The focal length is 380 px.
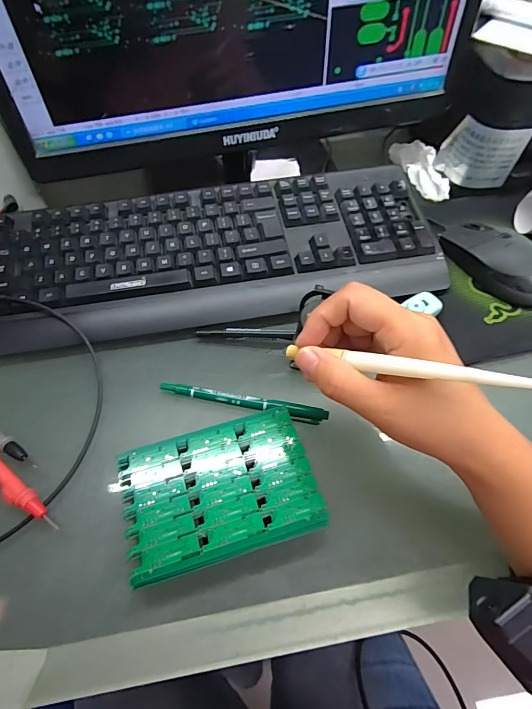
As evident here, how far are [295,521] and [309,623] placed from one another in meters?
0.066

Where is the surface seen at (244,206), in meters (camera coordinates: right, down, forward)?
(-0.024, -0.146, 0.396)

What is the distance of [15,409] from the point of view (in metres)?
0.297

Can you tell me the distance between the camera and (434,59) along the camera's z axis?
1.336 feet

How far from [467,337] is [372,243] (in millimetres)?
123

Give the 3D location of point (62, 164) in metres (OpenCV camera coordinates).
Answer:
(-0.213, -0.195, 0.403)

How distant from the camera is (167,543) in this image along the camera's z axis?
227 millimetres

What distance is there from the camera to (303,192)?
40.8 centimetres

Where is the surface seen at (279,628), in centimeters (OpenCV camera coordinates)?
(0.8, 17.7, 22.8)

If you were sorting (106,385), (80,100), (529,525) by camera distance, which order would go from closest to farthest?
(529,525)
(106,385)
(80,100)

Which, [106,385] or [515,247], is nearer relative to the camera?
[106,385]

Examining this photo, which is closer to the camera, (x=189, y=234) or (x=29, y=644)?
(x=29, y=644)

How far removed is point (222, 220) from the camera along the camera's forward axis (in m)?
0.387

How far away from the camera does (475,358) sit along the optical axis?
13.31 inches

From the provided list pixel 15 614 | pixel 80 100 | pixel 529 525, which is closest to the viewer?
pixel 529 525

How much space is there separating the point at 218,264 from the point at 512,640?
33.3cm

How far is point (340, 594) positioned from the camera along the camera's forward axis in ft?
0.790

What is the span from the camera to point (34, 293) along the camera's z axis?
0.336m

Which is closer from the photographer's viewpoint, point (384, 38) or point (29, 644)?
point (29, 644)

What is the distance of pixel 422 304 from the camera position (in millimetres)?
353

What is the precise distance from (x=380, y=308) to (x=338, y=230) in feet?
0.688

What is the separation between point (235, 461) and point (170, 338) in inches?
5.56

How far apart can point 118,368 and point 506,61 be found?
0.455 metres
